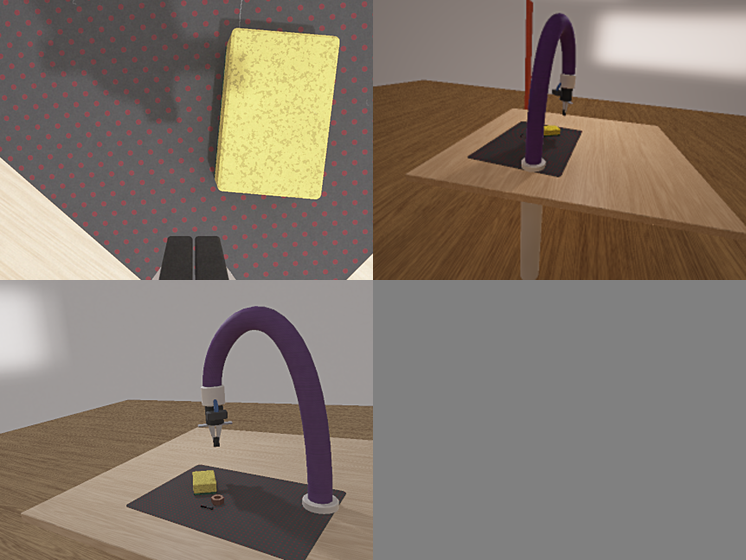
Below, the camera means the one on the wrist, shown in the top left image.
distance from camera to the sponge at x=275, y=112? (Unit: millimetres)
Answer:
178 mm.
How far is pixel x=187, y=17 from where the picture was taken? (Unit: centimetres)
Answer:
21.1 cm.
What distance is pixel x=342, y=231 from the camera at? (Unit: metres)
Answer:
0.217 m.
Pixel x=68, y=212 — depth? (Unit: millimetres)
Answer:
222 mm.
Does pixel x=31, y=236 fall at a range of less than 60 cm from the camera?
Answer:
Yep.
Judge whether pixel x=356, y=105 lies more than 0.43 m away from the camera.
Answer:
Nope.
